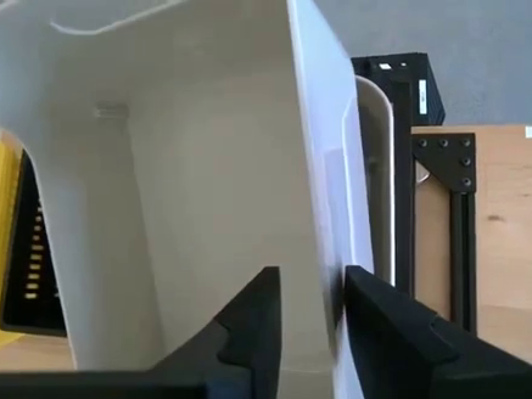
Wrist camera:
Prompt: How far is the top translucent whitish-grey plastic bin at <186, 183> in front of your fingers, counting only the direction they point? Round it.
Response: ~4 in.

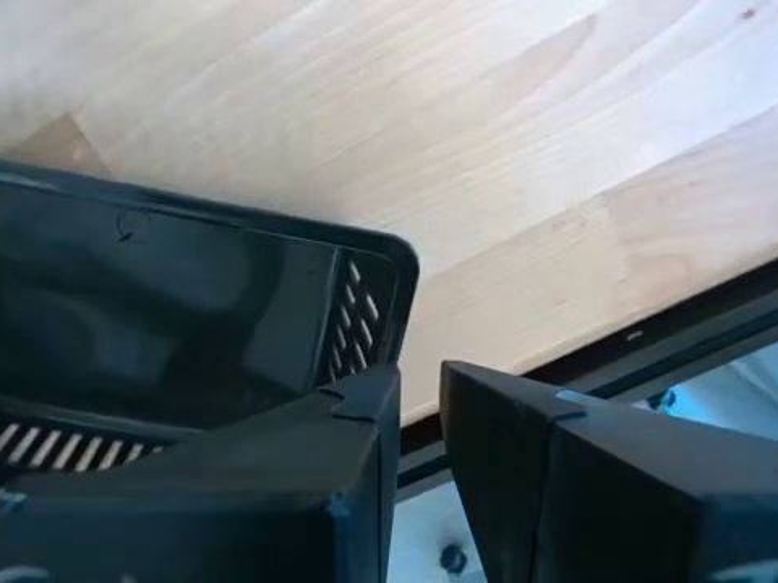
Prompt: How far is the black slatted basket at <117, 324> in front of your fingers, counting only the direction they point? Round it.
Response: ~3 in.

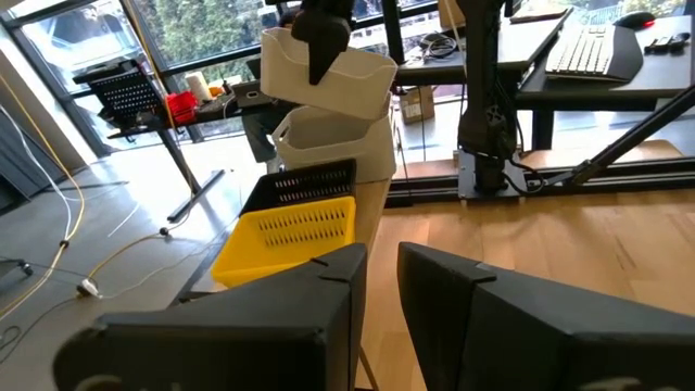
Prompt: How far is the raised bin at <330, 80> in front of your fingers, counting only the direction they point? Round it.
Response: ~17 in.

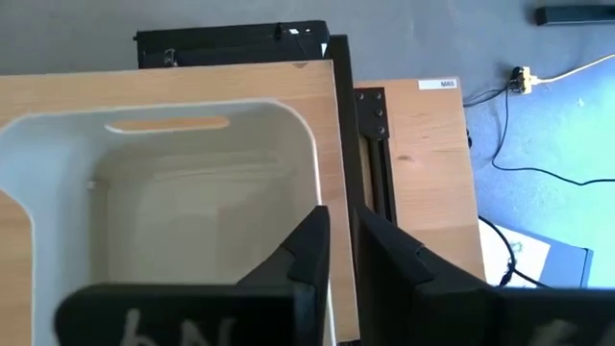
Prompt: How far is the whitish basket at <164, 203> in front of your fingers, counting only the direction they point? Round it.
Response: ~4 in.

